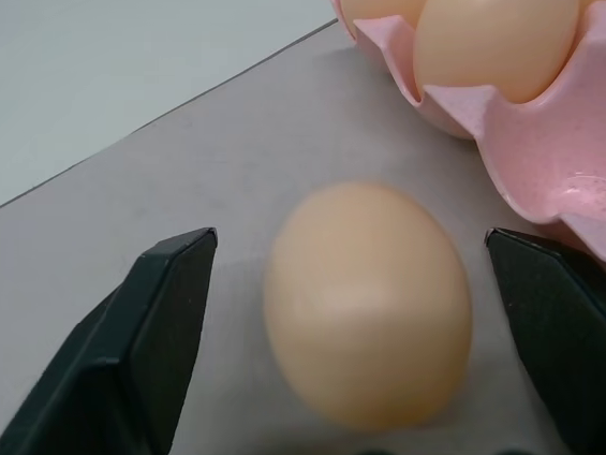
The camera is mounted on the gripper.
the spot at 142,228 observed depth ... 5.1 inches.
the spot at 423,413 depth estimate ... 2.9 inches.
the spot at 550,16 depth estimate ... 3.6 inches.
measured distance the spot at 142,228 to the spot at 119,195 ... 0.8 inches.
